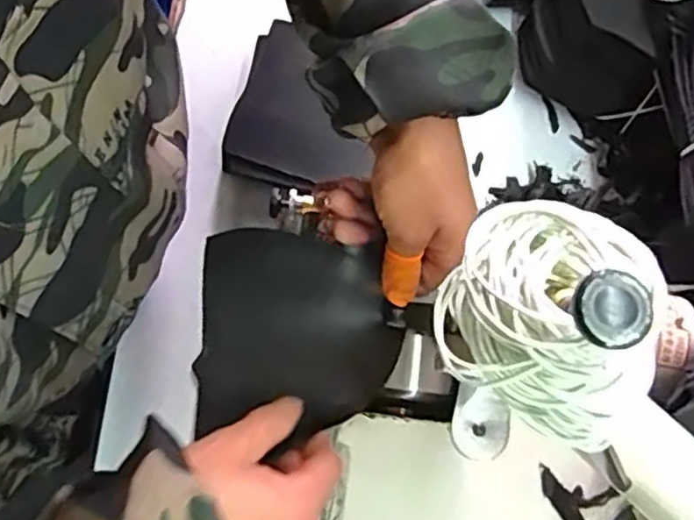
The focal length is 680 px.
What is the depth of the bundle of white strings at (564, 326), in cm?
22.3
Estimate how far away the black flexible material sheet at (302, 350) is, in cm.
39.5
